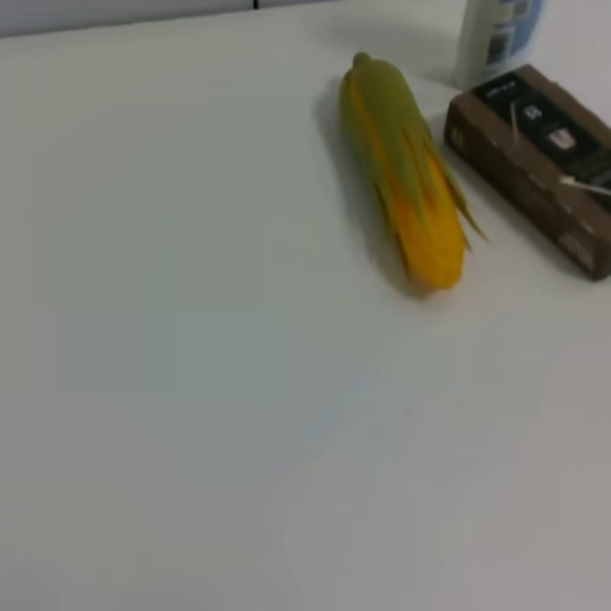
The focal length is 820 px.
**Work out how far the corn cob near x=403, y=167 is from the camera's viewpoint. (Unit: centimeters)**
It's roughly 52.6 centimeters from the lens.

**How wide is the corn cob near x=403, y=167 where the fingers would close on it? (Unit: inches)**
Around 2.0 inches across.

